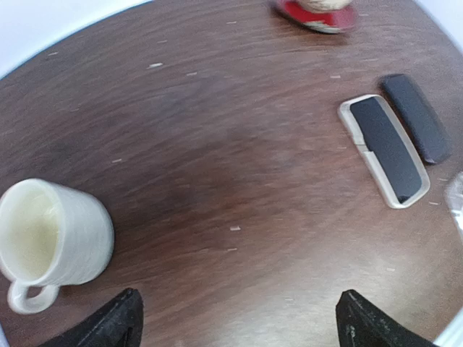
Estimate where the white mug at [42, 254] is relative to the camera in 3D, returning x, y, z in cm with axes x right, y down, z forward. -21.8, 8.2, 20.2
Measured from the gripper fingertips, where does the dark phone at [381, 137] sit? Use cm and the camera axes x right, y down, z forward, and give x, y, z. 18.4, -10.9, 18.1
